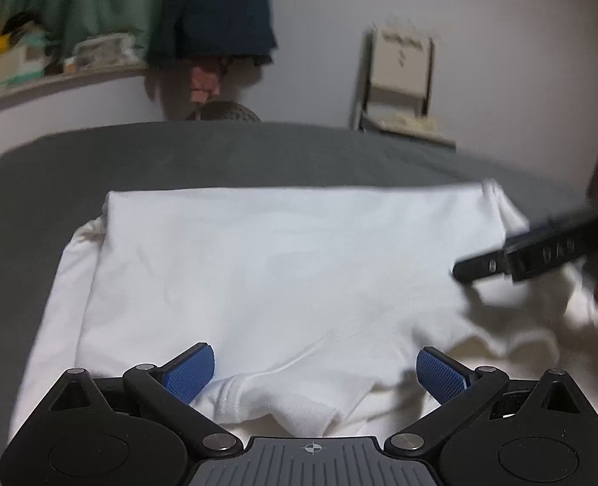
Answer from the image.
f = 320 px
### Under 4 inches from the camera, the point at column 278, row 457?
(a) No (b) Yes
b

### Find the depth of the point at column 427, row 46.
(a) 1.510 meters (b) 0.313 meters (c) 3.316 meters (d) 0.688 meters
a

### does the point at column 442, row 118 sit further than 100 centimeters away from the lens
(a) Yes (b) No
a

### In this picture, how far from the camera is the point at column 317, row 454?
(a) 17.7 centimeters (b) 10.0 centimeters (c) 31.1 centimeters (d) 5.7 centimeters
d

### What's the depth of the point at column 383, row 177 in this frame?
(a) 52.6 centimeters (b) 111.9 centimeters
a

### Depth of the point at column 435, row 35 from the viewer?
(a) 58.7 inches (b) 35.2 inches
a

